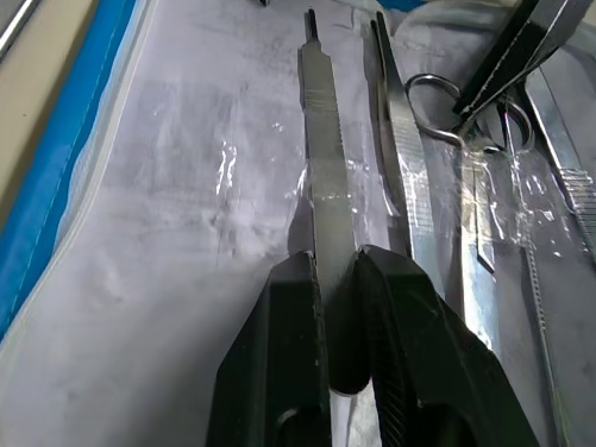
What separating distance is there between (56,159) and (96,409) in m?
0.063

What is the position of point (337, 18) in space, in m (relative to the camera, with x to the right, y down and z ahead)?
(0.014, -0.072, 0.162)

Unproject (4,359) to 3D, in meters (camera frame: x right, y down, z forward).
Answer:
(-0.056, 0.026, 0.088)

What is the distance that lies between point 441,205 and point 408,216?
12 millimetres

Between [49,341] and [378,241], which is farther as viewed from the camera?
[378,241]

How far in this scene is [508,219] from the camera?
5.31 inches

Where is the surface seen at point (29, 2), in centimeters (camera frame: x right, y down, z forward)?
(-8.5, -7.0, 14.5)

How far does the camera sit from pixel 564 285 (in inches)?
5.09

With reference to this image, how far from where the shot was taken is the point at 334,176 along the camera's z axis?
4.99 inches

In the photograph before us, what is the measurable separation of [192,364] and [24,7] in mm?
126

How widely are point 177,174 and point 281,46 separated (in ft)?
0.194

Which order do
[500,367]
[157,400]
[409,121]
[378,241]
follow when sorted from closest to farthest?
[500,367] < [157,400] < [378,241] < [409,121]

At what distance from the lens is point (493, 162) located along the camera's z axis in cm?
14.4

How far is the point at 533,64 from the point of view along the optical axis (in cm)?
14.2

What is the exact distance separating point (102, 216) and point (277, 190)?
0.145ft

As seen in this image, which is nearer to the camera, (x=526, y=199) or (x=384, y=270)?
(x=384, y=270)

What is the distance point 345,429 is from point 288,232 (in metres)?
0.048

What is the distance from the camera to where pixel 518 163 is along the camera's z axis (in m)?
0.145

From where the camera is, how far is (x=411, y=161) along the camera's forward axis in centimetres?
13.8

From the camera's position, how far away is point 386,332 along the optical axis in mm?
71

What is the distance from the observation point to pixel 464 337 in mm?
68

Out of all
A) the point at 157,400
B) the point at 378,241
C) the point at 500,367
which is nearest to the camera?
the point at 500,367
